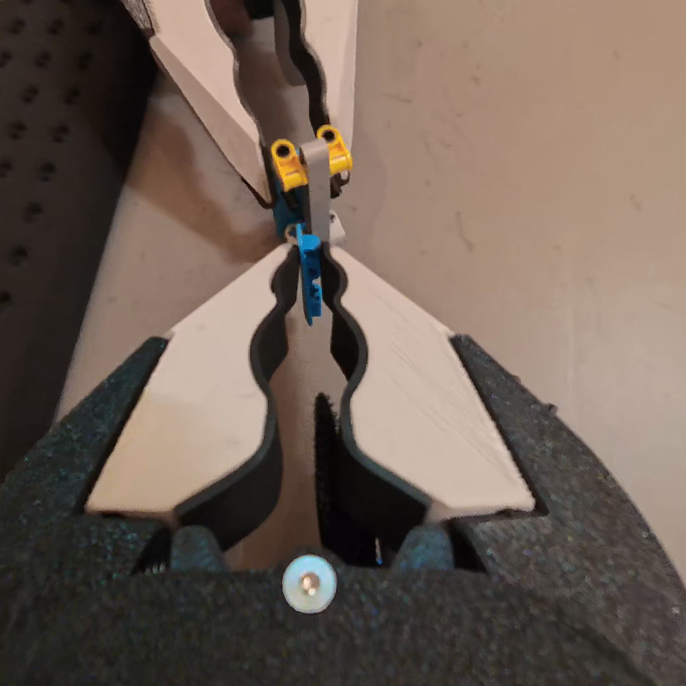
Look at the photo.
Work out which of pixel 136,285 and pixel 284,39 is closer to the camera.
[a] pixel 284,39
[b] pixel 136,285
a
Not the pixel distance, the real one: how far is pixel 501,528 from pixel 284,39?
[a] 56 cm
[b] 28 cm
[c] 40 cm
[d] 19 cm
d
What is the depth value of pixel 606,404?
[a] 18 cm
[b] 36 cm
a
Distance of pixel 341,40 from the lens?
[a] 15 cm
[b] 47 cm
[c] 8 cm
[d] 26 cm
a
Compute the norm of the vector from pixel 341,40 to pixel 341,325.
[a] 4 cm
[b] 7 cm
[c] 11 cm
c
Compute the depth of pixel 501,528 in camera coordinates.
[a] 7 cm
[b] 14 cm
a
Is pixel 341,325 nearer to the camera than pixel 635,547, or the other way round?
[a] pixel 635,547
[b] pixel 341,325
a
